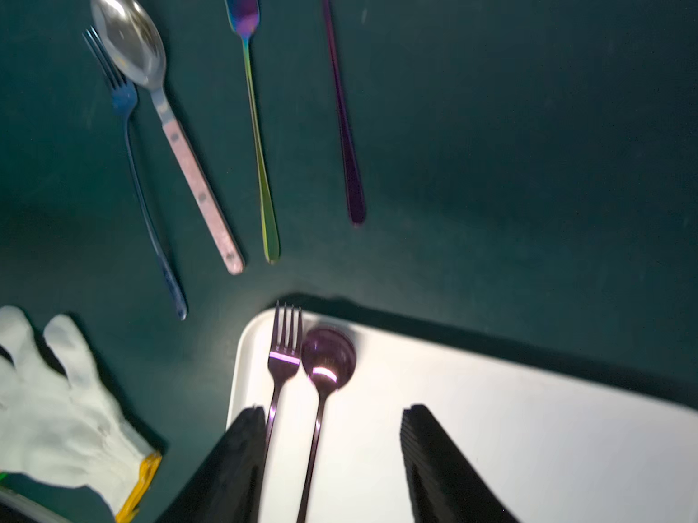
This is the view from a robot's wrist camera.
Q: Which vertical edge of the picture, right or left, is nearest to the blue fork located at 124,94?
A: left
Q: Which way, right or left in the image, would the blue fork located at 124,94 be shoved if the purple fork located at 349,162 were pushed straight into it?
A: left
